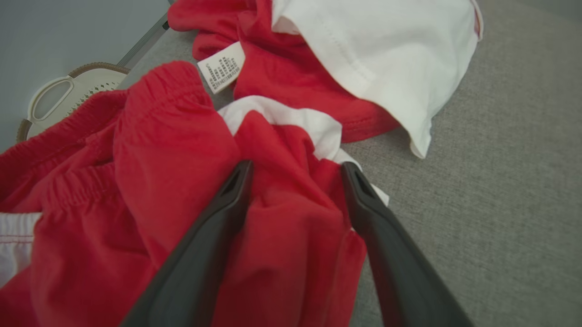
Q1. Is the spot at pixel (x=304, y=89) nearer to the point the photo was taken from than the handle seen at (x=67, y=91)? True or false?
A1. true

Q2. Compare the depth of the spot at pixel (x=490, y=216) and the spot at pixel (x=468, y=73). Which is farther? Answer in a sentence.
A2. Measured from the camera, the farther of the spot at pixel (x=490, y=216) and the spot at pixel (x=468, y=73) is the spot at pixel (x=468, y=73).

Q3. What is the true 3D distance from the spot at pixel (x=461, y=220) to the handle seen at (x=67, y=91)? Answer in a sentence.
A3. distance from the spot at pixel (x=461, y=220) to the handle seen at (x=67, y=91) is roughly 22.4 inches

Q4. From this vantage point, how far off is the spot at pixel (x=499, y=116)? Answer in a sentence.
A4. From the lens, the spot at pixel (x=499, y=116) is about 4.3 inches away.

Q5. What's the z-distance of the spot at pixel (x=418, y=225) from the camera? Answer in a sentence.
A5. The spot at pixel (x=418, y=225) lies at roughly 3.8 inches from the camera.

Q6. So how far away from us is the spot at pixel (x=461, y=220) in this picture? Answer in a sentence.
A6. In camera coordinates, the spot at pixel (x=461, y=220) has a depth of 3.7 inches.

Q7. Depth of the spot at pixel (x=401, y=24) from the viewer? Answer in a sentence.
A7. In camera coordinates, the spot at pixel (x=401, y=24) has a depth of 3.9 inches.

